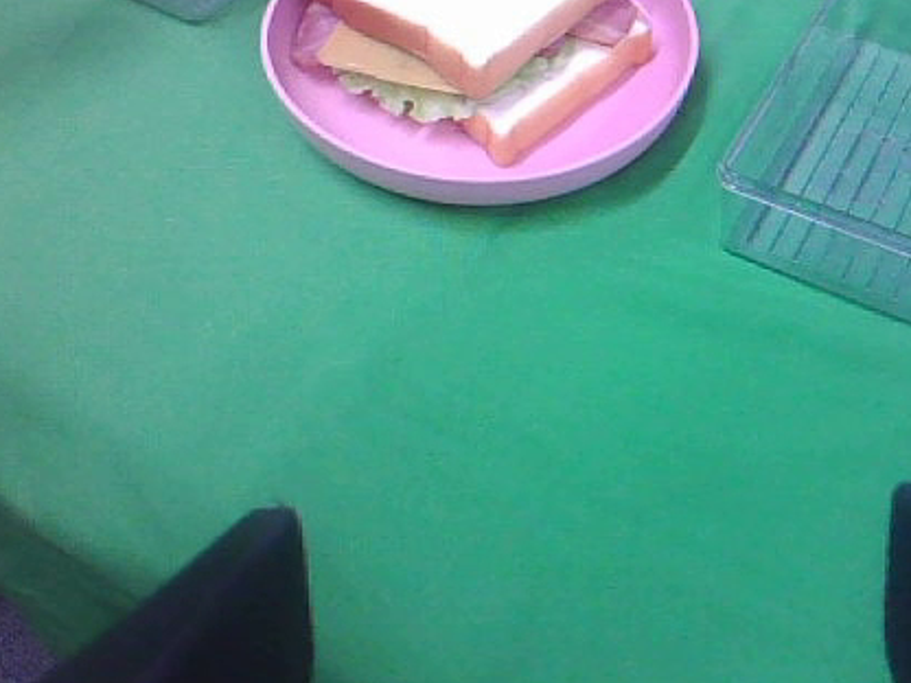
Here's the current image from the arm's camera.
Tell me which way, left or right, the TCP should go for the plate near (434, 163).
Left
0.6 m forward along the gripper axis — would that still leave it short of the plate?
No
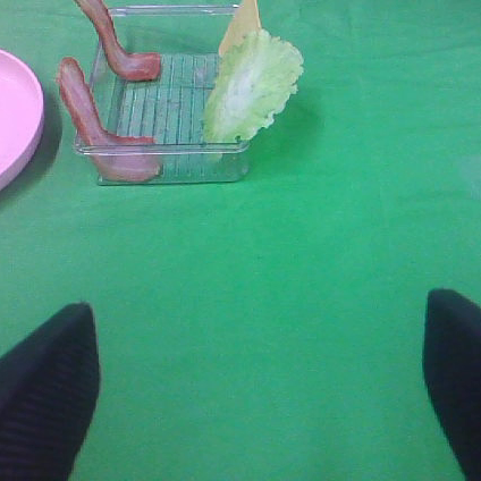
Tell me which way, left or right, the TCP should go for the lettuce.
Right
